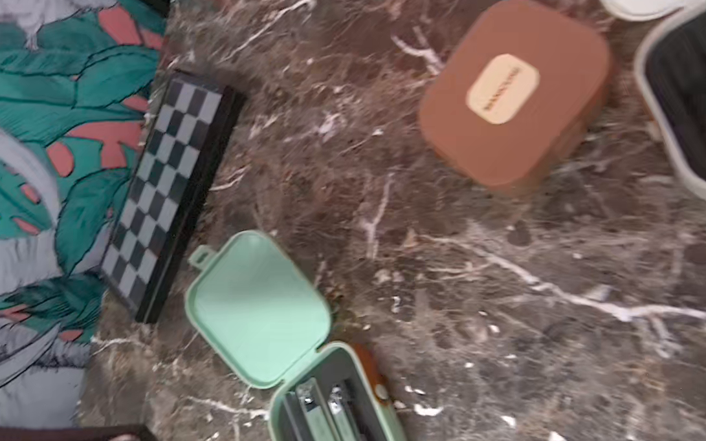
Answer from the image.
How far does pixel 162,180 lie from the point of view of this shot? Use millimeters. 551 mm
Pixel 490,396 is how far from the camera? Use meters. 0.272 m
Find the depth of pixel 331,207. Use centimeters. 40.4 cm
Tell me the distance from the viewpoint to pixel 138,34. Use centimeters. 75.7 cm
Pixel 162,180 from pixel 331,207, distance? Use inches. 10.4 in
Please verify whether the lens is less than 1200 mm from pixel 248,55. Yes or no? Yes
